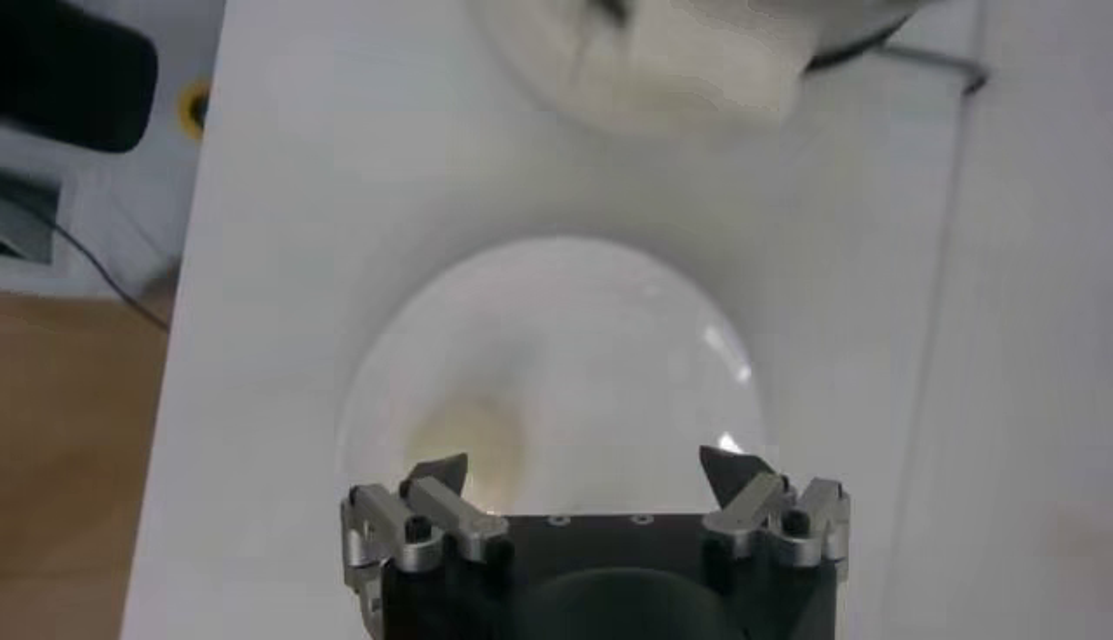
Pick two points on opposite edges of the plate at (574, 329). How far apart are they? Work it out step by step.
Physical size ≈ 27.8 cm
Opposite edges: (355, 375), (752, 375)
Size in the image = 752 - 355 = 397 px
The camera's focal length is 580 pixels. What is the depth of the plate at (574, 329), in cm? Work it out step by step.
Distance = focal length · physical size / size in the image = 580 · 27.8 / 397 = 40.6 cm
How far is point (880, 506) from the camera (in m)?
0.489
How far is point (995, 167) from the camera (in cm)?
49.6
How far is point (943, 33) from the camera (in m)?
0.483
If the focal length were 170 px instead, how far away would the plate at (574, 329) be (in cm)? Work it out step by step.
Distance = focal length · physical size / size in the image = 170 · 27.8 / 397 = 11.9 cm
